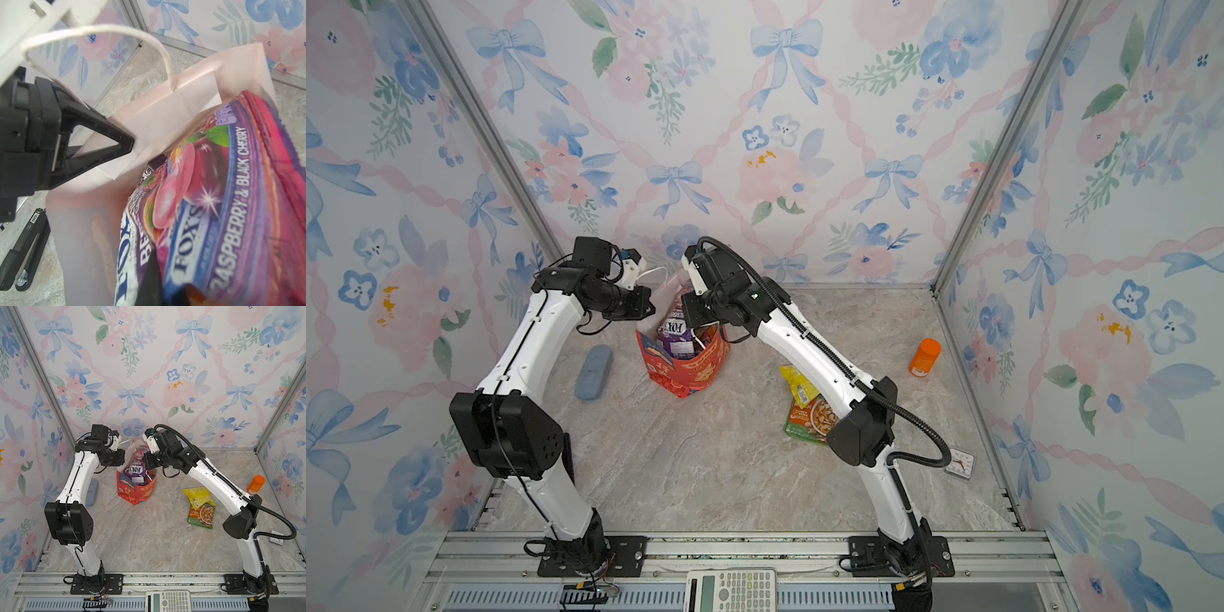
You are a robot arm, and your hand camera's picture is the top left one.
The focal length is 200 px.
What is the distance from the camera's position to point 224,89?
172 mm

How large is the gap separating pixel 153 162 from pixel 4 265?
0.391 m

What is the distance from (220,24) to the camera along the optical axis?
0.431 metres

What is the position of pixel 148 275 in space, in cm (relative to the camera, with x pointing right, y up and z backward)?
(-0.1, -4.3, -7.6)

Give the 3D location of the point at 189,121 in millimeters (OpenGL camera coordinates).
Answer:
(37, 30, -197)

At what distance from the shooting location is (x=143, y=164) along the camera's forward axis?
0.728ft

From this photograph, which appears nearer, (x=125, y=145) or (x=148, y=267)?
(x=148, y=267)

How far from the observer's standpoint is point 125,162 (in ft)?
0.670

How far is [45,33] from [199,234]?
12.4cm

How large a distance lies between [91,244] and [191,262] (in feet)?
0.507

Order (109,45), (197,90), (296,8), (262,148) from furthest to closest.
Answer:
(109,45)
(296,8)
(197,90)
(262,148)

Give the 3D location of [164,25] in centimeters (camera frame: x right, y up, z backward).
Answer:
(3.3, 33.9, -55.4)

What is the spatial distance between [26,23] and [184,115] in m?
0.130

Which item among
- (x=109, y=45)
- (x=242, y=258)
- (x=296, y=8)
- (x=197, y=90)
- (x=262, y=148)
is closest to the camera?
(x=242, y=258)

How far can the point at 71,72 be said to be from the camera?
0.541 meters

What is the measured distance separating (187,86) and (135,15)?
20.80 inches

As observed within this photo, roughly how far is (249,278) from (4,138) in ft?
0.378

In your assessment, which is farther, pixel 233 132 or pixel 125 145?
pixel 125 145

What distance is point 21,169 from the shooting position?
0.359 ft

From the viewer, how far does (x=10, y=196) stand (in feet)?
0.370

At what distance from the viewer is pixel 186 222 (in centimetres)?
7.6

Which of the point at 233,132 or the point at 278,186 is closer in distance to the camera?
the point at 278,186

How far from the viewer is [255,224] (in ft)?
0.224
